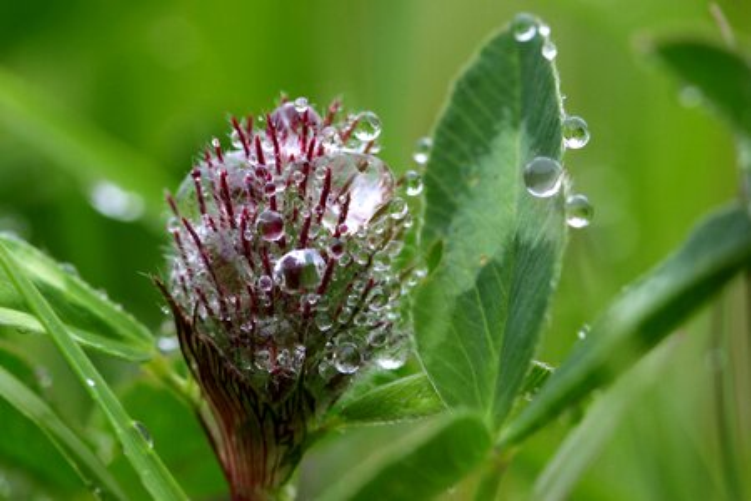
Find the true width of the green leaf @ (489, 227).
0.8 centimetres
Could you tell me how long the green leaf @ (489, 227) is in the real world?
2.1 centimetres
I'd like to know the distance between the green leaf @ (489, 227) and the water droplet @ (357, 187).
0.8 centimetres
